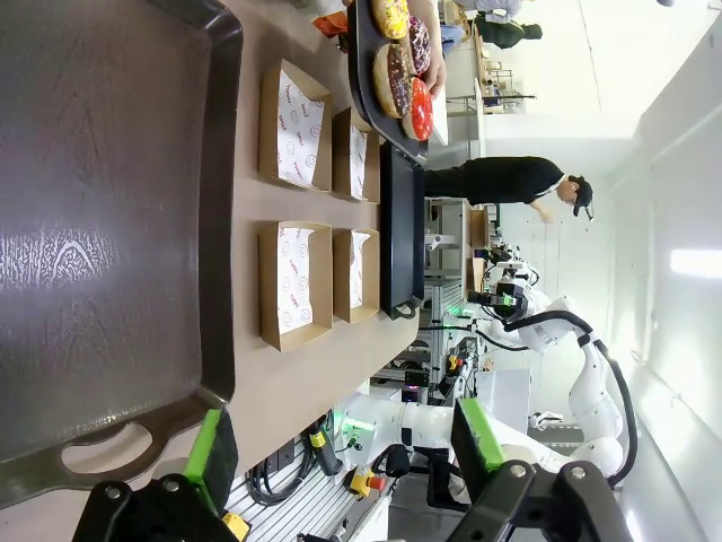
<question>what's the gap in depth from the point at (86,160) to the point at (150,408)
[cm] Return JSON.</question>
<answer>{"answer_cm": 6.3}</answer>
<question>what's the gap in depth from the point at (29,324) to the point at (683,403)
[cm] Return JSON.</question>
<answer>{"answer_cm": 199.6}</answer>
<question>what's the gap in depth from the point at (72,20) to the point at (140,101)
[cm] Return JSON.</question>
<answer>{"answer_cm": 7.7}</answer>
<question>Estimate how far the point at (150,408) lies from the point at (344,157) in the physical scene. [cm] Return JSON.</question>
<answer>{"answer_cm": 44.8}</answer>
